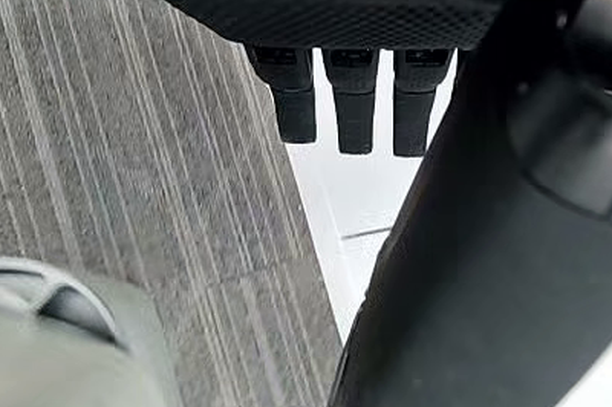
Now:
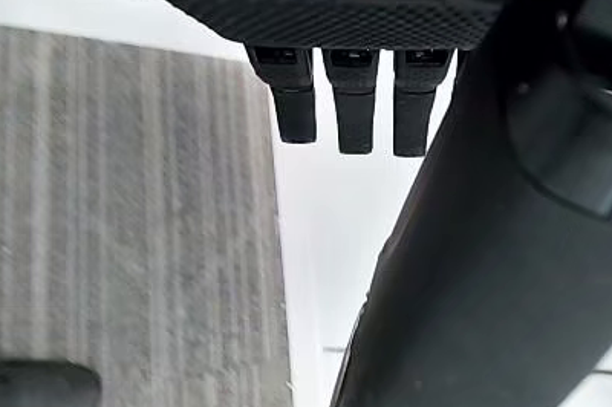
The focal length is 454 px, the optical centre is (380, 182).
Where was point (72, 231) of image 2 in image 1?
[80, 163]
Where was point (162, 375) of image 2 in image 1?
[201, 283]
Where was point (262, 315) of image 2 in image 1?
[282, 218]
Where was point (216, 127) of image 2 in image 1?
[197, 39]
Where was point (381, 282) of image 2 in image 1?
on the gripper
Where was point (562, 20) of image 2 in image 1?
on the gripper
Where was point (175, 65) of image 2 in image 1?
out of view
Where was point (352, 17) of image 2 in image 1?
on the gripper
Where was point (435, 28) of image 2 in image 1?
on the gripper
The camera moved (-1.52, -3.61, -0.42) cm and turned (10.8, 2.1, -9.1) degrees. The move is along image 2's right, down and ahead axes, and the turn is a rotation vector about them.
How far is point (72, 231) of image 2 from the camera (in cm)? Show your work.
Same point in image 1: (80, 163)
Lens distortion: small
Without the rotation = (80, 163) rotated by (-10.8, -2.1, 9.1) degrees = (56, 199)
Disparity in y = 199 − 231 = -32 px
Pixels from centre = 199 − 182 = 17 px
Depth = (focal length × move down − pixels from centre × move ahead) ÷ disparity = (454 × (-3.61) − 17 × (-0.42)) ÷ (-32) = (-1638.94 − (-7.14)) ÷ (-32) = -1631.8 ÷ (-32) = 51.0 cm
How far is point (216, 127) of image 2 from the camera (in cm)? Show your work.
Same point in image 1: (197, 39)
Lens distortion: small
Without the rotation = (197, 39) rotated by (-10.8, -2.1, 9.1) degrees = (204, 100)
Disparity in y = 100 − 127 = -27 px
Pixels from centre = 100 − 182 = -82 px
Depth = (focal length × move down − pixels from centre × move ahead) ÷ disparity = (454 × (-3.61) − (-82) × (-0.42)) ÷ (-27) = (-1638.94 − 34.44) ÷ (-27) = -1673.38 ÷ (-27) = 62.0 cm
